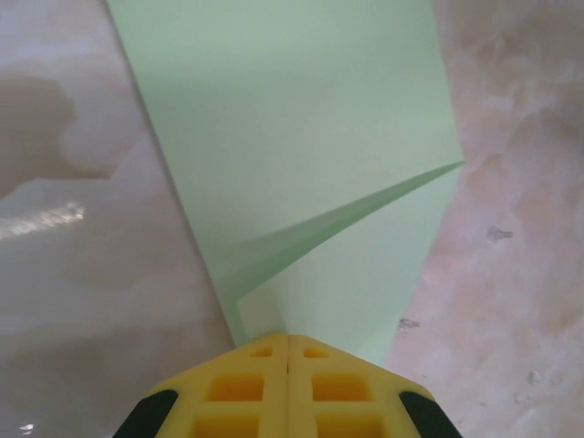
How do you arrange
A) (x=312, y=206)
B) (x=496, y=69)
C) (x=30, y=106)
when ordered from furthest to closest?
(x=496, y=69) → (x=312, y=206) → (x=30, y=106)

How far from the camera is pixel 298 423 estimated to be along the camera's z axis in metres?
0.055

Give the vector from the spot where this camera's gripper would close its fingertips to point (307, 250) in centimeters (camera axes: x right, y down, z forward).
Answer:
(0.6, -2.6, 1.6)

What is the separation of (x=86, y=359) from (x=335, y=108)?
97 mm

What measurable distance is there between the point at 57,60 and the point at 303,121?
0.063 meters

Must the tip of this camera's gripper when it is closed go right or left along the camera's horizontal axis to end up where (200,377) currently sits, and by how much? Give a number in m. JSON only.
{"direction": "left", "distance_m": 0.017}

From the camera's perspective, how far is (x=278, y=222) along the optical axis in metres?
0.106

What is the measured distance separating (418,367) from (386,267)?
42mm

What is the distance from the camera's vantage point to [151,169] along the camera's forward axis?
91 mm

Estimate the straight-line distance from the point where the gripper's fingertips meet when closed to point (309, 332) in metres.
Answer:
0.020

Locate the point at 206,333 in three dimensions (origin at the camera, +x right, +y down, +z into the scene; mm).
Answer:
(-22, 31, 101)

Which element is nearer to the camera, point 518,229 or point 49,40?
point 49,40

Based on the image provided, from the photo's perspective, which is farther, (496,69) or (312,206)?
(496,69)

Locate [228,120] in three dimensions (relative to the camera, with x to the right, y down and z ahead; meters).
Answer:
(-0.016, -0.027, 0.097)

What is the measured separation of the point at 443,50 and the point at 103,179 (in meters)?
0.115

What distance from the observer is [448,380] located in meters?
0.138

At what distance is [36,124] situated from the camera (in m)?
0.081

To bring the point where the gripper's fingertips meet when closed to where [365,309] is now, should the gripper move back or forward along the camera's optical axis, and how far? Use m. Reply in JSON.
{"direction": "forward", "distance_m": 0.026}

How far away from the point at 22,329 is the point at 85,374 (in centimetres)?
1.9

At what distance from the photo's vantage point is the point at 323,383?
0.233 feet

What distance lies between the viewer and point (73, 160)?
0.085 metres

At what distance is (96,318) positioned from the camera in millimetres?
90

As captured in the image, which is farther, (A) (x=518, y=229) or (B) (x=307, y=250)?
(A) (x=518, y=229)

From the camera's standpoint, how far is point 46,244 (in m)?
0.085

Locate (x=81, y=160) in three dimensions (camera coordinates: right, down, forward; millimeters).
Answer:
(-49, -15, 85)

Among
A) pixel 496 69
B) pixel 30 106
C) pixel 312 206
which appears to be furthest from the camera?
pixel 496 69

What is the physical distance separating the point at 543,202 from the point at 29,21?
0.182m
